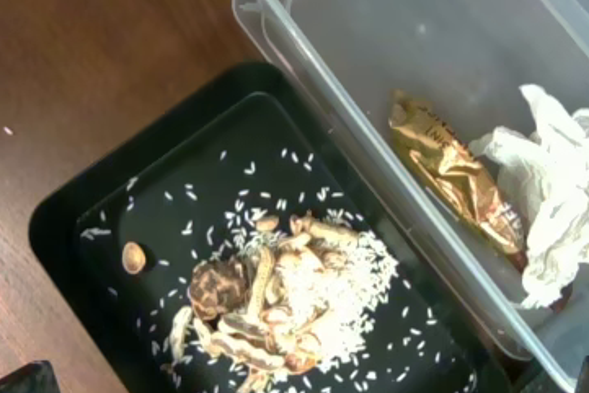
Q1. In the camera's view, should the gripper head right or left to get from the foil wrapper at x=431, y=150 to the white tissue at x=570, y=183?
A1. right

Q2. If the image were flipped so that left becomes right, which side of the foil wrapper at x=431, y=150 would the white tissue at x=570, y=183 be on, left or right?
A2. left

